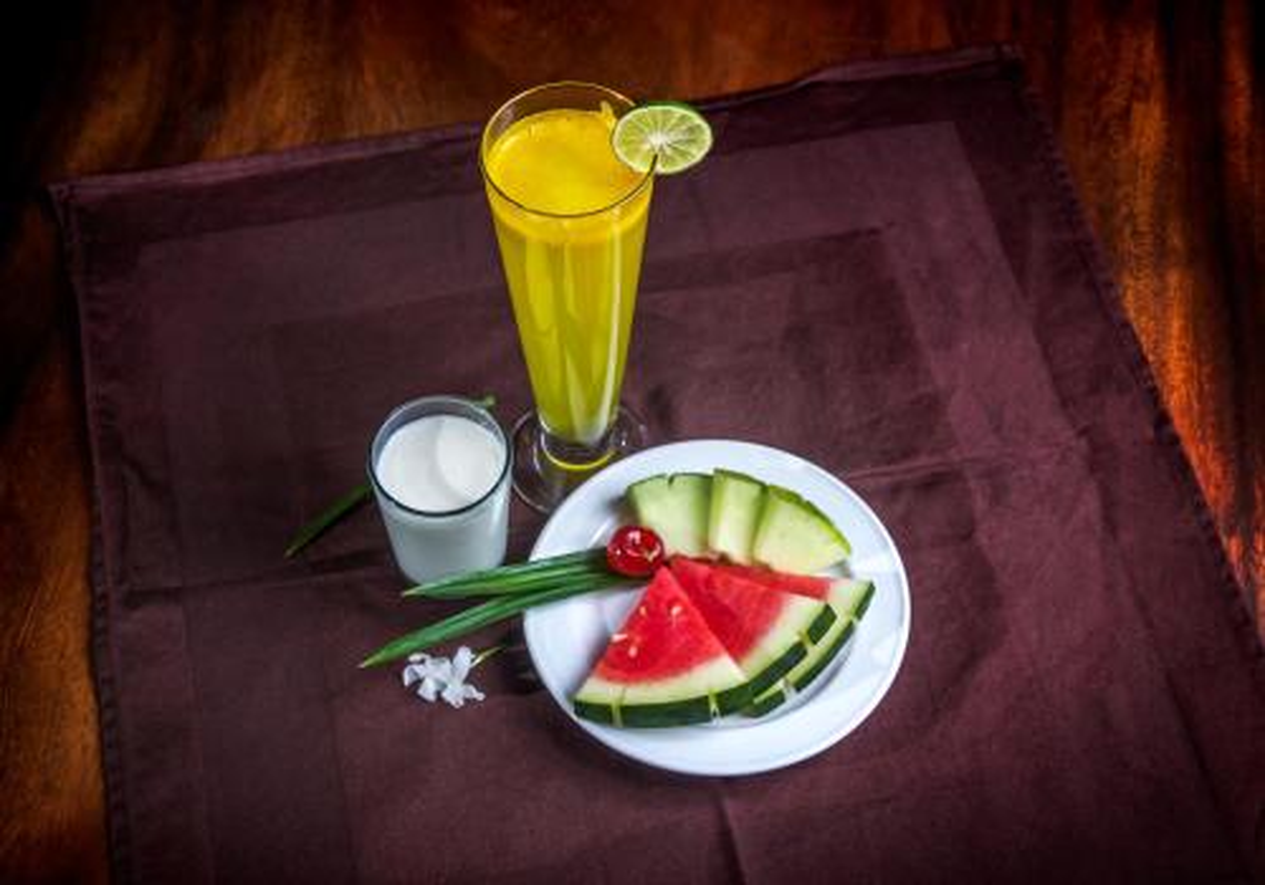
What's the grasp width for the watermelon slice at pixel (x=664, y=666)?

Close to 0.075 metres.

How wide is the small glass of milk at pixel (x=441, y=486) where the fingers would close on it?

That'd be about 0.066 metres.

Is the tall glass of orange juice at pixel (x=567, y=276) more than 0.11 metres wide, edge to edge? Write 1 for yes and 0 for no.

0

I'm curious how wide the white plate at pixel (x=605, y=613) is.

Maybe 0.185 metres.

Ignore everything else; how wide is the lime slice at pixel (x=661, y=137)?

Looks like 0.047 metres.

